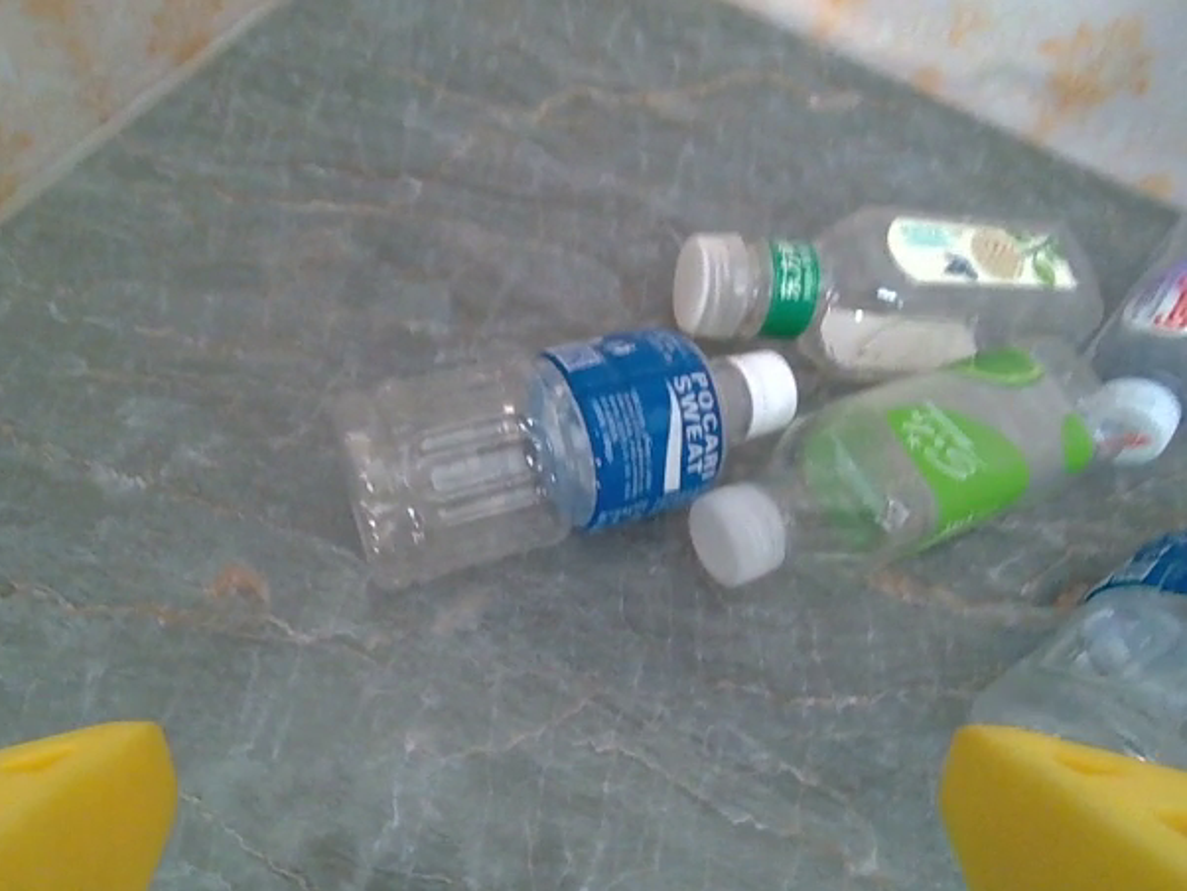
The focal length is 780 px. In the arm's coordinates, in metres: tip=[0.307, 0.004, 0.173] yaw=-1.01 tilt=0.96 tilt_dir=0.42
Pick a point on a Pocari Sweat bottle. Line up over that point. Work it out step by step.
Pocari Sweat bottle: pixel (1105, 685)
Going straight down, the gripper lands at: (455, 837)
Gap right in the image ≈ 0.185 m
Gap up in the image ≈ 0.039 m
Image right, in the arm's axes = (cos(yaw), sin(yaw)) = (cos(-1.01), sin(-1.01)) = (0.532, -0.847)
Image up, in the arm's axes = (-sin(yaw), cos(yaw)) = (0.847, 0.532)
Move = gap right × image right + gap up × image up = 0.185 × (0.532, -0.847) + 0.039 × (0.847, 0.532) = (0.131, -0.136) m
Target = tip + move = (0.307, 0.004) + (0.131, -0.136) = (0.438, -0.132) m
Length of the move = √(0.131² + (-0.136)²) = 0.189 m
Lined up before the move (within 0.02 m)? 0.189 ≥ 0.02, so no
